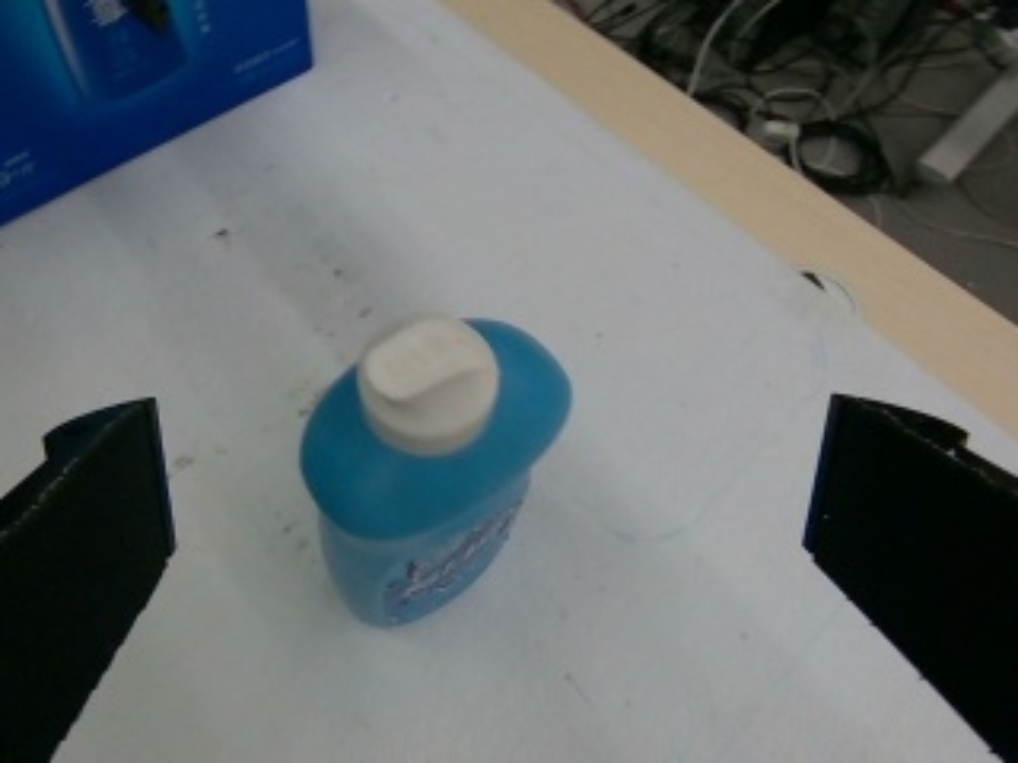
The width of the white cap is 0.031 m.
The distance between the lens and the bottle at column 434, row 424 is 0.153 m.
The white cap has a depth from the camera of 0.149 m.
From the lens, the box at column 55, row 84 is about 0.371 m away.
